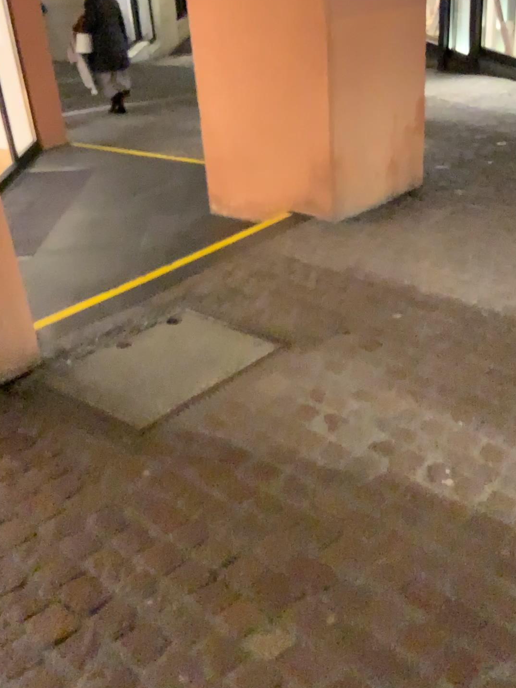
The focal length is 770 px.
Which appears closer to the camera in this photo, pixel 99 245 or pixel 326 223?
pixel 326 223

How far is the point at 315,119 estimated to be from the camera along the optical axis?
157 inches

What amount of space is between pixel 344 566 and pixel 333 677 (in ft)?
1.07

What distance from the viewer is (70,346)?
9.83ft

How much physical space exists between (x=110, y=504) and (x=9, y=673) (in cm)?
57

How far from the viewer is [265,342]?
117 inches

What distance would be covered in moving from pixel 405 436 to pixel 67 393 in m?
1.16

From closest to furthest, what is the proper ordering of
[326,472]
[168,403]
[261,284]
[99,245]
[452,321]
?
[326,472]
[168,403]
[452,321]
[261,284]
[99,245]

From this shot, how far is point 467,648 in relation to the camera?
166 cm

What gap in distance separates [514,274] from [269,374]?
4.67 feet

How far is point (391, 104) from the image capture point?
14.3 ft

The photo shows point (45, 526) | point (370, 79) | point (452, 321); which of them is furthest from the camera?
point (370, 79)

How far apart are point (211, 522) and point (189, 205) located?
3.24 m

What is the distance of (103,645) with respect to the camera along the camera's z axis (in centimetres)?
168

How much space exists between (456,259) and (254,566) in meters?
2.24

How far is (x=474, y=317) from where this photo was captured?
3.10 metres

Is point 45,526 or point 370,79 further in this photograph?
point 370,79

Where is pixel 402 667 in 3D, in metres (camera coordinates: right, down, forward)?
(0.30, 0.67, 1.62)

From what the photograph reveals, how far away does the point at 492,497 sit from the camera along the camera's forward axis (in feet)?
6.92

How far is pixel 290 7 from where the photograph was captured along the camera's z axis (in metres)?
3.82

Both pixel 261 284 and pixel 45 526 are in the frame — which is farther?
pixel 261 284

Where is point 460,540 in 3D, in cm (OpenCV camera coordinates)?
(51, 50, 196)

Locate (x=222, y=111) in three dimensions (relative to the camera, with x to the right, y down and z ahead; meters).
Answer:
(-0.21, -1.34, 4.41)
